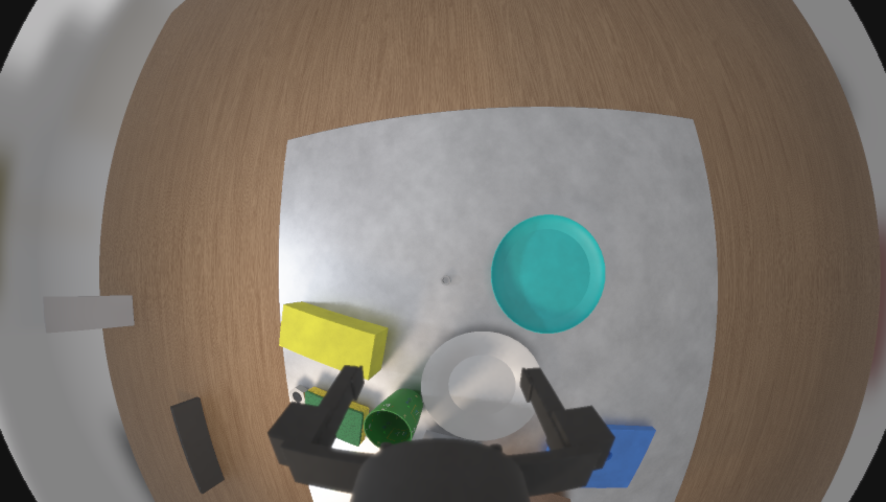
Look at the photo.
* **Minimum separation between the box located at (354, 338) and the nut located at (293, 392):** 8.3 centimetres
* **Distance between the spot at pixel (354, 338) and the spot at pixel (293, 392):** 19.5 centimetres
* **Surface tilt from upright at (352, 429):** 90 degrees
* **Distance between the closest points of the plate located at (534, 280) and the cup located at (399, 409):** 17.7 centimetres
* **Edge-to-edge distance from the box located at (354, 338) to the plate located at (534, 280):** 16.2 centimetres
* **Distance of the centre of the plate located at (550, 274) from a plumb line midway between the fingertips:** 11.9 centimetres
